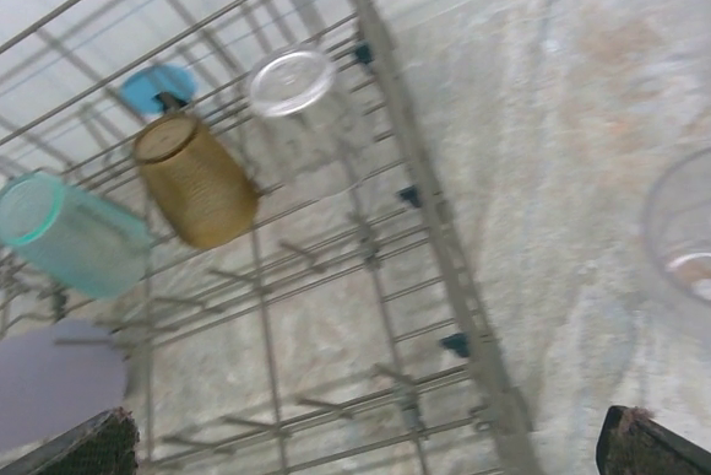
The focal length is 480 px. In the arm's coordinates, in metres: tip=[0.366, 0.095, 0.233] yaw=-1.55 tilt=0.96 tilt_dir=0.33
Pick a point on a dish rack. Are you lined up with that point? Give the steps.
Dish rack: pixel (346, 436)
Going straight down, the gripper lands at: (514, 467)
Error right in the picture ~ -0.108 m
Error up in the picture ~ 0.021 m
Picture right, in the arm's axes = (cos(yaw), sin(yaw)) = (cos(-1.55), sin(-1.55)) = (0.021, -1.000)
Picture up, in the arm's axes = (-sin(yaw), cos(yaw)) = (1.000, 0.021)
Move = error right * picture right + error up * picture up = -0.108 * (0.021, -1.000) + 0.021 * (1.000, 0.021) = (0.019, 0.108) m
Target = tip + move = (0.366, 0.095) + (0.019, 0.108) = (0.385, 0.203) m
Distance to move = sqrt(0.019**2 + 0.108**2) = 0.110 m
Lined up (within 0.02 m)? 0.110 >= 0.02, so no
